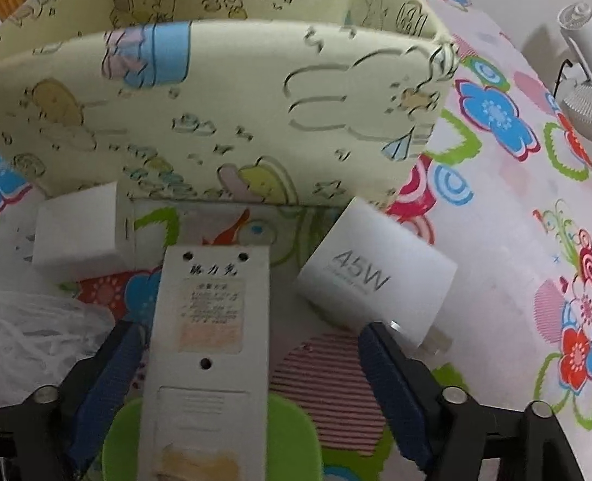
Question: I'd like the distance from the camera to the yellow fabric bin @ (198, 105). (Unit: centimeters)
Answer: 9.7 centimetres

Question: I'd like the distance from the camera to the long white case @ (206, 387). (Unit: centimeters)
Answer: 10.2 centimetres

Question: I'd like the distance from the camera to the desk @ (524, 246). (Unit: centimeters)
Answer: 17.0 centimetres

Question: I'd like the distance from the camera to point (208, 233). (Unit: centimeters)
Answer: 15.7 centimetres

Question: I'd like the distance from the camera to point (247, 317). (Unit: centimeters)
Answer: 11.5 centimetres

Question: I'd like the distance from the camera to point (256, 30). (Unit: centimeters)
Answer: 7.7 centimetres

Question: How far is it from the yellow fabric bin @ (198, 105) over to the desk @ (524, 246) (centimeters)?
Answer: 19.2 centimetres

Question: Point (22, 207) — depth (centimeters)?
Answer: 15.4 centimetres

